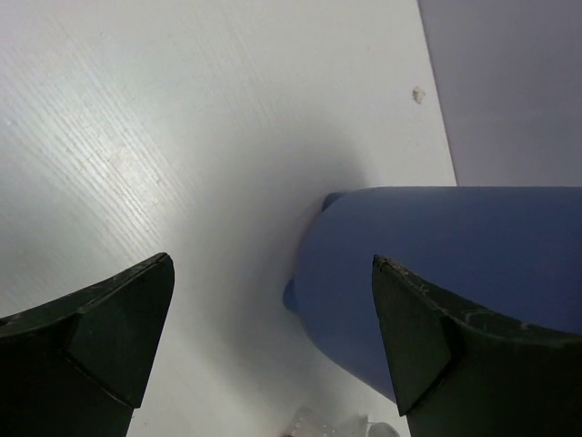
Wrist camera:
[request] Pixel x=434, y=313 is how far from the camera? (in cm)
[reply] It's 8.6 cm away.
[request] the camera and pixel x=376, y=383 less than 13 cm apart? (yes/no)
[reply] no
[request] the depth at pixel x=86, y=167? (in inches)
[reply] Depth: 10.0 in.
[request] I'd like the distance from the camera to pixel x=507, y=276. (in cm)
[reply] 21.3 cm, roughly.
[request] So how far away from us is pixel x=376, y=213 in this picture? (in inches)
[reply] Close to 12.5 in.
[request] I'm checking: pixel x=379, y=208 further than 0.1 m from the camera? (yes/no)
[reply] yes
